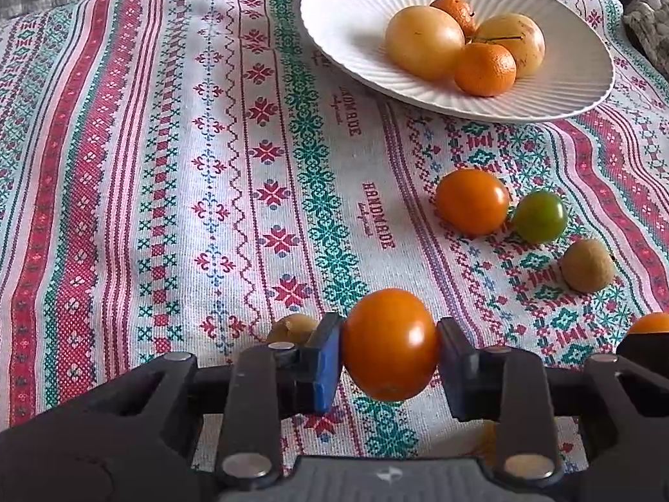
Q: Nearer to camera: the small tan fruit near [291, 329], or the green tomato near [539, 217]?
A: small tan fruit
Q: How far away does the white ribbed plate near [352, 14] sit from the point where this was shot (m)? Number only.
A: 0.305
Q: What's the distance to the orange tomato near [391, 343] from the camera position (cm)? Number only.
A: 13.3
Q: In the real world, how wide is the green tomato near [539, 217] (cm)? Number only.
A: 2.8
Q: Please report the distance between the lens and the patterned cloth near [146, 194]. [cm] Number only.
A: 20.9
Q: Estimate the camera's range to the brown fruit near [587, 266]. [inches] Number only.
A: 8.2
